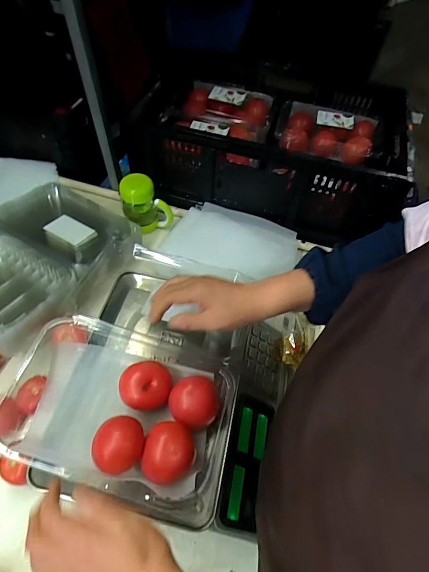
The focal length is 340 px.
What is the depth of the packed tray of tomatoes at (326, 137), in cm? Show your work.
Edge pixels: (277, 125), (373, 146)
Actual size ≈ 26.1 cm
Size in the image = √((373 - 277)² + (146 - 125)²) = 98 px
Distance from the camera = focal length × actual size / size in the image = 340 × 26.1 / 98 = 90.6 cm
